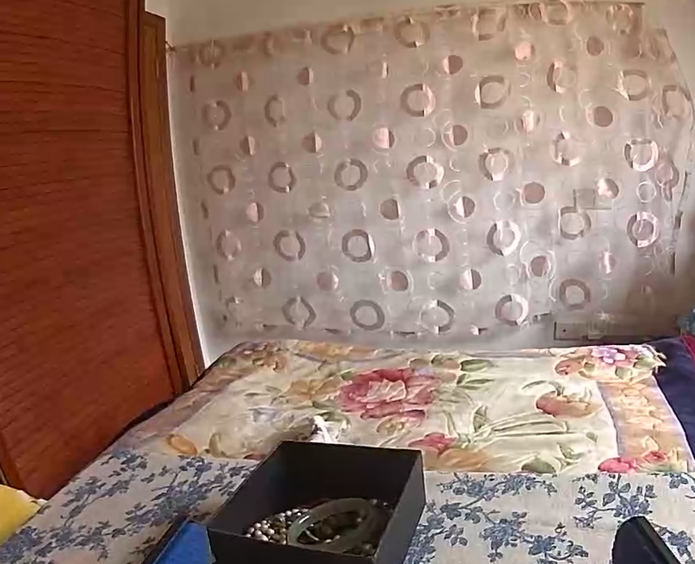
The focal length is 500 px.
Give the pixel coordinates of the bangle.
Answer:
(337, 518)

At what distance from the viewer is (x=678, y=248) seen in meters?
1.842

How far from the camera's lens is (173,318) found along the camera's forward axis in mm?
1518

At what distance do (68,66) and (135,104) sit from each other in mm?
288

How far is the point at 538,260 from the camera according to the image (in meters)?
2.055

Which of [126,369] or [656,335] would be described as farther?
[656,335]

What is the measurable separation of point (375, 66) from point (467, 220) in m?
0.801

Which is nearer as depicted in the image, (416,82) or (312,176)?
(416,82)

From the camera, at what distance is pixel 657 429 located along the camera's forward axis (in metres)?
0.907

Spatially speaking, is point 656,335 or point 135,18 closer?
point 135,18

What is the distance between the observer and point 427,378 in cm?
132.9

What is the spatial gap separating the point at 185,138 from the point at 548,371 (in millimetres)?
1999

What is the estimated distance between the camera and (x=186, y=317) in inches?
95.56

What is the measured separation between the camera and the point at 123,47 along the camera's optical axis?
127.2 cm

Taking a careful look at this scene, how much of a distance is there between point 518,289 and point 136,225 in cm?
155.5

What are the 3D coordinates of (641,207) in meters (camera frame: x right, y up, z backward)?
(1.221, 0.370, -1.852)

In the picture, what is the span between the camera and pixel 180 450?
99.1 centimetres

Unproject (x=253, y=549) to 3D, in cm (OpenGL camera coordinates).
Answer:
(-6.6, -17.1, -29.0)
